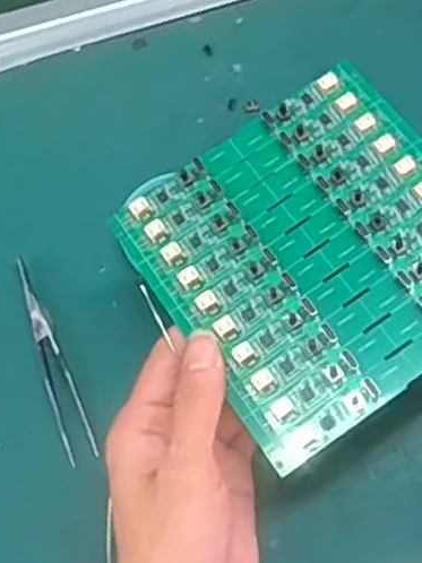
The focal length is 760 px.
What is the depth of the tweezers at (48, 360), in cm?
38.4
